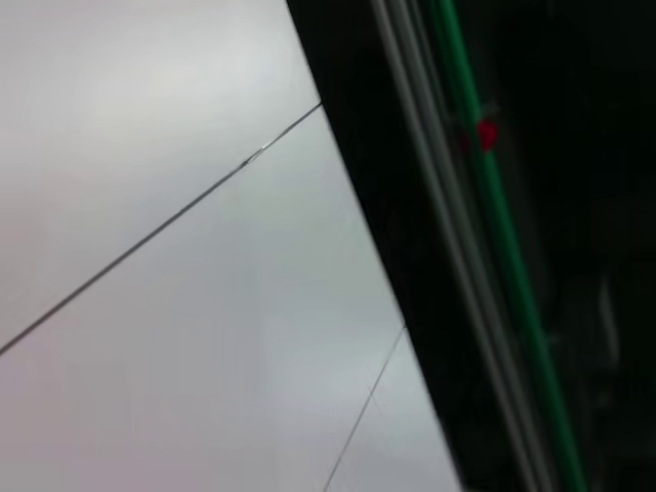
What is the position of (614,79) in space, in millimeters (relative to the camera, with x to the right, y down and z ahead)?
(1030, -596, 2217)

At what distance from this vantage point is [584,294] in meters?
2.443

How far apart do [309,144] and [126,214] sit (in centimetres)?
35.5

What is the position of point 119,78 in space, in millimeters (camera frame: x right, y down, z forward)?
(-184, -155, 574)

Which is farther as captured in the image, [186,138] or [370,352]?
[370,352]

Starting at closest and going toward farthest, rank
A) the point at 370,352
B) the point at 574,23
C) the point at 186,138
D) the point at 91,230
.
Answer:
the point at 91,230, the point at 186,138, the point at 370,352, the point at 574,23

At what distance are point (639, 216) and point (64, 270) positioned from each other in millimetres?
2304

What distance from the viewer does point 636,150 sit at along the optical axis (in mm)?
2268

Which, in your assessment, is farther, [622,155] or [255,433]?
[622,155]

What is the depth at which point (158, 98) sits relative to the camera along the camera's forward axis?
0.614 meters

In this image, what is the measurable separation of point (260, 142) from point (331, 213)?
168 mm

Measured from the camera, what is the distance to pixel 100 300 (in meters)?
0.514

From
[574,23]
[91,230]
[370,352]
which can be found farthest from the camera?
[574,23]

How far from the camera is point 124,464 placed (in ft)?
1.662

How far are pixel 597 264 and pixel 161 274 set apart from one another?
2.189 m

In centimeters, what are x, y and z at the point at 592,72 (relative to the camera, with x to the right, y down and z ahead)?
(95.7, -62.3, 222.2)

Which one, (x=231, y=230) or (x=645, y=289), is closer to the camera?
(x=231, y=230)

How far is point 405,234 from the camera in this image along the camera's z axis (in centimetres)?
241.1

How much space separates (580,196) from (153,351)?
212.3cm

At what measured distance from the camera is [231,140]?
0.705m

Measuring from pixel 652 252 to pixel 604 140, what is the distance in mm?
471

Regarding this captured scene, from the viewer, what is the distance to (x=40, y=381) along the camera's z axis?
459mm

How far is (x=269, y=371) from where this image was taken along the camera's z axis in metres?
0.688
